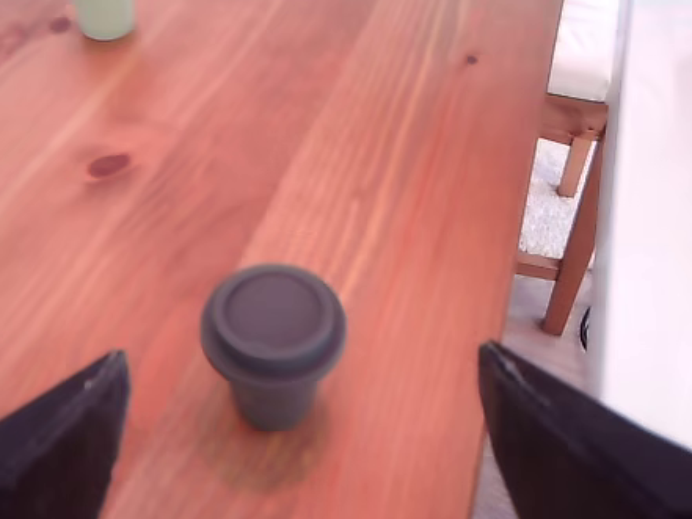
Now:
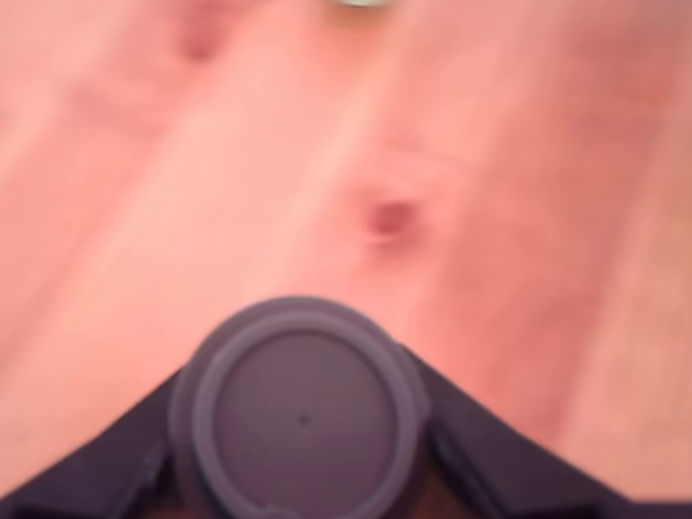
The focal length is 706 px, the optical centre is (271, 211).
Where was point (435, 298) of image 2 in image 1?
[136, 212]
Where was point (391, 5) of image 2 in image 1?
[131, 38]
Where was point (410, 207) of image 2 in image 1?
[125, 157]
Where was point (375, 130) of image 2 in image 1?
[104, 112]
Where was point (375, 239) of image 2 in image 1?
[93, 179]
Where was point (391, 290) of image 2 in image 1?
[100, 210]
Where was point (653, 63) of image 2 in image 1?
[327, 57]
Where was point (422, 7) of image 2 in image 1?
[153, 37]
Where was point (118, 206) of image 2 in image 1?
out of view
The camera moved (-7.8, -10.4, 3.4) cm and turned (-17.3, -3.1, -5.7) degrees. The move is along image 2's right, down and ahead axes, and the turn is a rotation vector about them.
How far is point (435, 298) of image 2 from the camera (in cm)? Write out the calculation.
Match in image 1: (136, 212)
Lens distortion: small
With the camera's turn undone = (136, 212) rotated by (17.3, 3.1, 5.7) degrees = (181, -19)
Shift in y = -19 - 298 = -317 px
Pixels from centre = -19 - 211 = -230 px
Depth = (focal length · move down - pixels from centre · move ahead) / shift = (706 · (-10.4) - (-230) · 3.4) / (-317) = (-7342.4 - (-782)) / (-317) = -6560.4 / (-317) = 20.7 cm
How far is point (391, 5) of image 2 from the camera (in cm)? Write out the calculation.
Match in image 1: (131, 38)
Lens distortion: small
With the camera's turn undone = (131, 38) rotated by (17.3, 3.1, 5.7) degrees = (186, -225)
Shift in y = -225 - 5 = -230 px
Pixels from centre = -225 - 211 = -436 px
Depth = (focal length · move down - pixels from centre · move ahead) / shift = (706 · (-10.4) - (-436) · 3.4) / (-230) = (-7342.4 - (-1482.4)) / (-230) = -5860 / (-230) = 25.5 cm
